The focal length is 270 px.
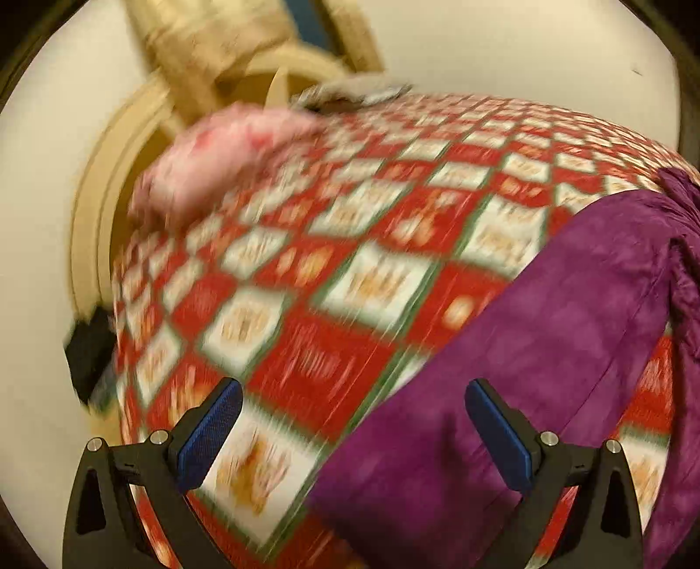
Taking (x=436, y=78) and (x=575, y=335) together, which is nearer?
(x=575, y=335)

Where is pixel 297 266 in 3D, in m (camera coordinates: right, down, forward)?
(-0.059, -0.038, 0.285)

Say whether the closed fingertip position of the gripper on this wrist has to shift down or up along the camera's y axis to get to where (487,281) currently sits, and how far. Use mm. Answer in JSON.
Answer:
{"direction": "up", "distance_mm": 52}

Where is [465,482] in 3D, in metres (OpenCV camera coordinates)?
(0.061, 0.098, 0.112)

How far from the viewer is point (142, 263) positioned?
49.3 centimetres

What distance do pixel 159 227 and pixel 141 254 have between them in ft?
0.342

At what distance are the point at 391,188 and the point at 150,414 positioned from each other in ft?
1.380

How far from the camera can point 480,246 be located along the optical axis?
0.782 feet

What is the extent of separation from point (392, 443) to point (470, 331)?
0.309 ft

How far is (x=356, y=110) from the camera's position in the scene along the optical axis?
0.953 meters

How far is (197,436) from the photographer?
0.220 ft

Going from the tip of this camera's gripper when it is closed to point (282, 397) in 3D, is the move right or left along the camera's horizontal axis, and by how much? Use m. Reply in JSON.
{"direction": "left", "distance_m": 0.050}

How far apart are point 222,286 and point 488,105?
104.4 centimetres

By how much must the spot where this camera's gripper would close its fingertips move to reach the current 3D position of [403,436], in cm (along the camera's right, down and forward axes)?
(3.0, 4.3, 1.0)

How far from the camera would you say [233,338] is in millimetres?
237

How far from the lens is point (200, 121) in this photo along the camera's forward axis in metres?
0.709

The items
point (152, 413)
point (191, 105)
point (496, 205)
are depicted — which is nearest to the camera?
point (152, 413)

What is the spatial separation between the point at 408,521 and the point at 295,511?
68 mm

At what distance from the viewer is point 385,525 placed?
0.354 feet

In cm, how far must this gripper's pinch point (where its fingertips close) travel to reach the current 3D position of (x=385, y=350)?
6.1

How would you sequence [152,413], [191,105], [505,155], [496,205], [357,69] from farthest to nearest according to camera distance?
[357,69] > [191,105] > [505,155] > [496,205] > [152,413]

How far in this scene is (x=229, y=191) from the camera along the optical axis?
1.752ft

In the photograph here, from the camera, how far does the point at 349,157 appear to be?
0.515 m

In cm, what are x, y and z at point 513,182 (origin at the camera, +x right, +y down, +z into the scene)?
(23.8, -17.6, 31.7)

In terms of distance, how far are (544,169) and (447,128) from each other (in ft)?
0.947

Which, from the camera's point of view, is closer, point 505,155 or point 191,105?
point 505,155
